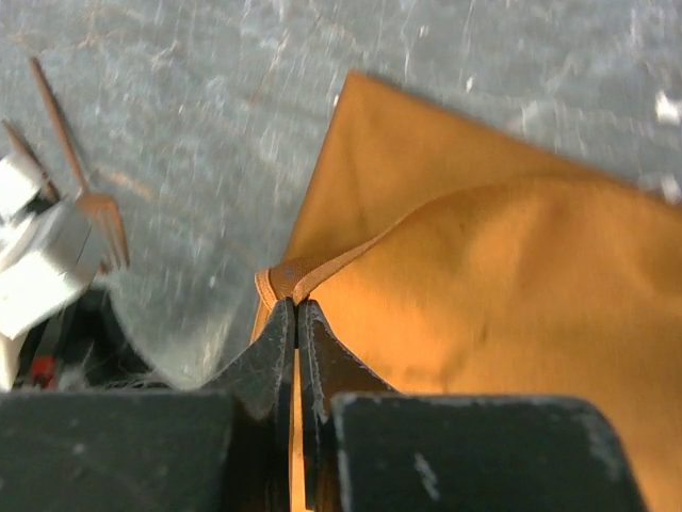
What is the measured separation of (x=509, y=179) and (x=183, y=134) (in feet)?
0.638

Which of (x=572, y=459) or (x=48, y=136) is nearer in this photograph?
(x=572, y=459)

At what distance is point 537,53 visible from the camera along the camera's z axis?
166 millimetres

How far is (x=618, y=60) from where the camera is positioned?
0.504 feet

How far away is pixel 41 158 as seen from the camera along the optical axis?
0.390 m

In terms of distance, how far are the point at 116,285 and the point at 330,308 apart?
0.205 metres

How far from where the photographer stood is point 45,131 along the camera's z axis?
1.246 ft

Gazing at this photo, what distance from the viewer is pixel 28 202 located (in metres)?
0.182

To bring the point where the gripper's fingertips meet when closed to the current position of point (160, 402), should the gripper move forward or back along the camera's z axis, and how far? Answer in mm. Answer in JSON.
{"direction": "back", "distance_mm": 116}

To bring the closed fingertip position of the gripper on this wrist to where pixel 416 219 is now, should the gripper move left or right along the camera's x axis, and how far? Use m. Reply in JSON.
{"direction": "right", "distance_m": 0.045}

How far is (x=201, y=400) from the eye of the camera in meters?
0.034

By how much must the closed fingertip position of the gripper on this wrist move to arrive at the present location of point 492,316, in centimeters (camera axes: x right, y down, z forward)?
(7.2, 0.6, 3.2)

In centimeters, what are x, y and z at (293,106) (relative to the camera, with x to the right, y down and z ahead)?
(-2.4, -7.4, 22.8)

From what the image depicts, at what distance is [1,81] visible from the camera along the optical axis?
0.420 metres

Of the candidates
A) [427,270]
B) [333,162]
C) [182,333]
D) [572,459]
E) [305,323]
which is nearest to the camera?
[572,459]

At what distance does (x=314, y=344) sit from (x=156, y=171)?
238 millimetres

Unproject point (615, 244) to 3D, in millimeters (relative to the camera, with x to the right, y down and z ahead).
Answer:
(89, -4, 158)

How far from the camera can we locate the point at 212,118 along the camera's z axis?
260 millimetres

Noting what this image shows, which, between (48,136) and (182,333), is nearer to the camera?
(182,333)

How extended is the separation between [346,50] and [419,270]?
10.3cm

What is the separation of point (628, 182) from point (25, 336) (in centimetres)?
23.7

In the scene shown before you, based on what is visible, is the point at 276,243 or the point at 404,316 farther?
the point at 276,243

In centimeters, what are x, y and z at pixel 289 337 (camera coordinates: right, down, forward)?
(-1.2, 1.9, 10.8)

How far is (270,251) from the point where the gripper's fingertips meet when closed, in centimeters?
10.3

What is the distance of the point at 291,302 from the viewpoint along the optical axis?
0.142 m

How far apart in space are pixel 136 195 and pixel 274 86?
142 mm

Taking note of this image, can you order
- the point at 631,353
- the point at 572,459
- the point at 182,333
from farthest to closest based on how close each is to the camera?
the point at 182,333 → the point at 631,353 → the point at 572,459
